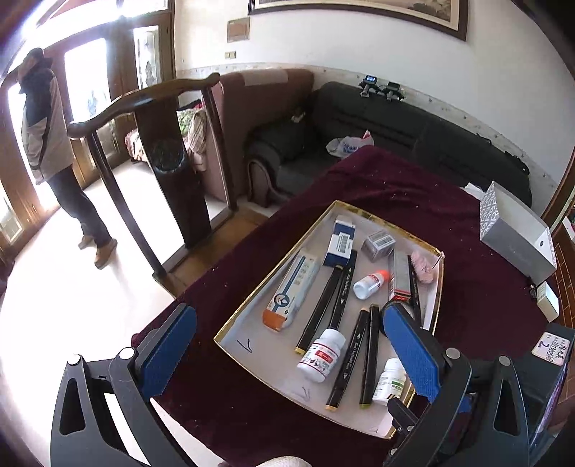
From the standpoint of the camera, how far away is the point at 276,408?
0.631 ft

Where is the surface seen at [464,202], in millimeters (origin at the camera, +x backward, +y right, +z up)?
(-498, 535, 123)

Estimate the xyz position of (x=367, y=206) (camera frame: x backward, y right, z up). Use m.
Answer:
(-0.429, 0.165, 0.076)

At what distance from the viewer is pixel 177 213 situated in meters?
0.555

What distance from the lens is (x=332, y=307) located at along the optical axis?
284mm

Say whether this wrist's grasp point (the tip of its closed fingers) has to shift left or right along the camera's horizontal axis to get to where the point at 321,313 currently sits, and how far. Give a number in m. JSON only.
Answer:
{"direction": "right", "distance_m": 0.044}

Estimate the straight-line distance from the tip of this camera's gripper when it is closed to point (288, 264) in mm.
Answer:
176

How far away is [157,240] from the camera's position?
1171 millimetres

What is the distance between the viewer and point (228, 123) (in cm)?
103.5

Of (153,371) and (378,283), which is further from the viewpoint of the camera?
(378,283)

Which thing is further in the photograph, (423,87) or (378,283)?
(423,87)

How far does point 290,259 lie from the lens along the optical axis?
305 millimetres

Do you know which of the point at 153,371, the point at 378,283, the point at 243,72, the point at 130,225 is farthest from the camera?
the point at 243,72

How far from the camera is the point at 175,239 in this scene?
1190 millimetres

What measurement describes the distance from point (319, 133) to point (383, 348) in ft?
4.796

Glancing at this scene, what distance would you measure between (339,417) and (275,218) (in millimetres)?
321

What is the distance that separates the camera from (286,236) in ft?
1.170

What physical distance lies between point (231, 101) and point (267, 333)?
112.5 cm

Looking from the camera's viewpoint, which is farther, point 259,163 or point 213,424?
point 259,163

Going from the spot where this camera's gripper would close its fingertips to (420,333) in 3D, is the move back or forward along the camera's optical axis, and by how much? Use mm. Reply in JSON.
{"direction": "back", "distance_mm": 57}

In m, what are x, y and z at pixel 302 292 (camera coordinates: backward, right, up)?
(-0.279, 0.019, -0.064)

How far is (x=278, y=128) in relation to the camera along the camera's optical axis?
122.0cm

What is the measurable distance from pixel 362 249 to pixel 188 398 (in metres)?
0.334

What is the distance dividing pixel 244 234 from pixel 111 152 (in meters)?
2.155

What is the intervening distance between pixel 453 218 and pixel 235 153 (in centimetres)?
117.2

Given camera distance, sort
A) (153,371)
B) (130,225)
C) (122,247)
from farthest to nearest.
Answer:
(122,247) → (130,225) → (153,371)

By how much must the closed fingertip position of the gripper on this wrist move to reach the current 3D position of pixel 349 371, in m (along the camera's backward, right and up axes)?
(-0.088, 0.072, -0.115)
